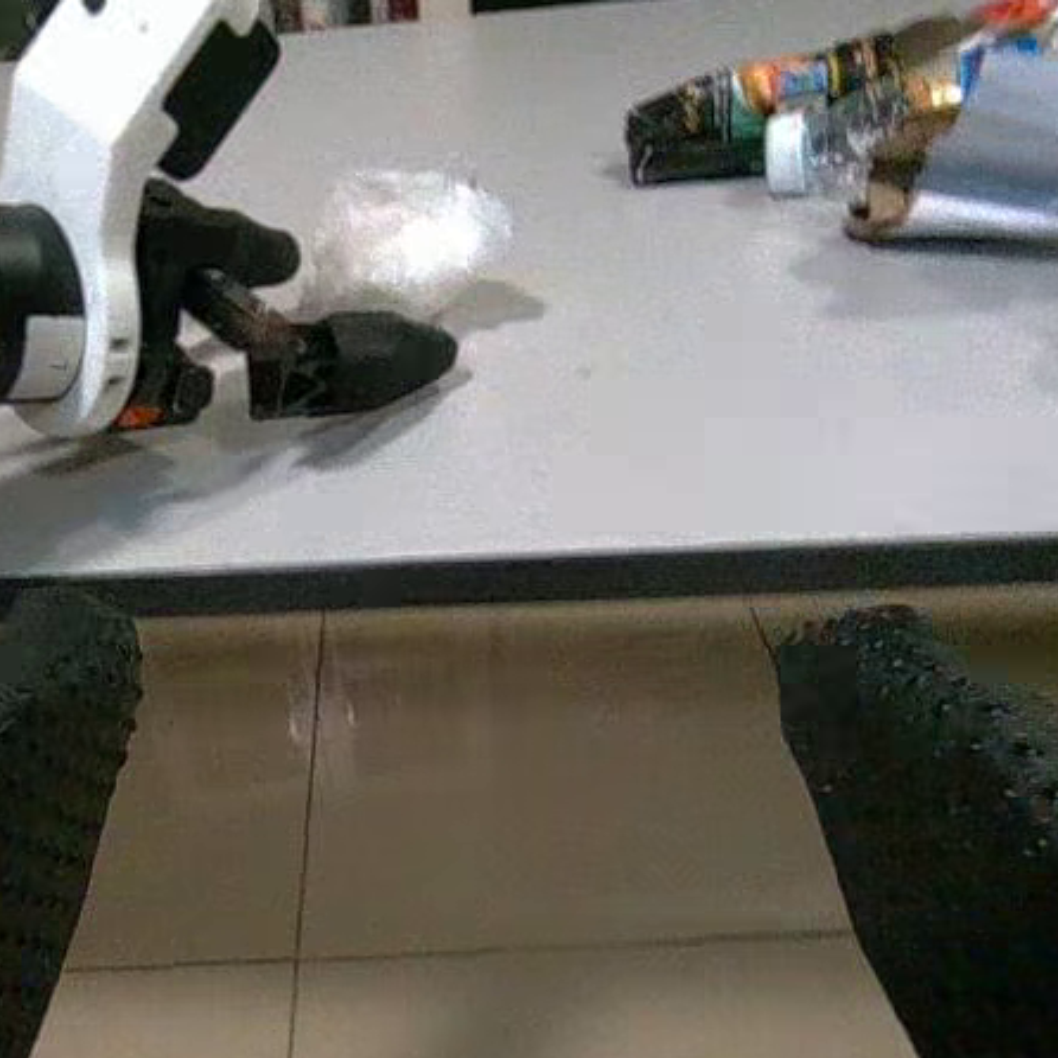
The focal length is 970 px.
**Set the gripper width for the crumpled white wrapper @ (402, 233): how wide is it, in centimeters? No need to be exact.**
6 centimeters.

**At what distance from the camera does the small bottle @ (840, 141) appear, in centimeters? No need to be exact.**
38 centimeters.

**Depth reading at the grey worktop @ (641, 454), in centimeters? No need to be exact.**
26 centimeters.

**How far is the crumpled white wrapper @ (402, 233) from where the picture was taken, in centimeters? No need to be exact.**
29 centimeters.

